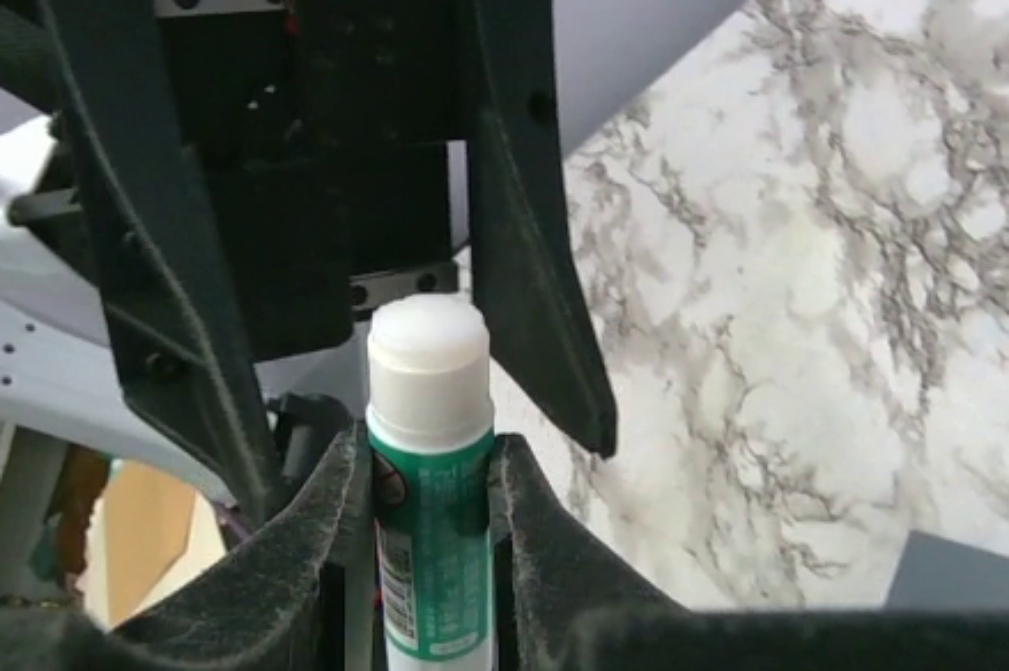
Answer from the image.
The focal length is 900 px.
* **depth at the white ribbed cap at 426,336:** 124 mm.
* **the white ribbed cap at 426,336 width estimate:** 16 mm.
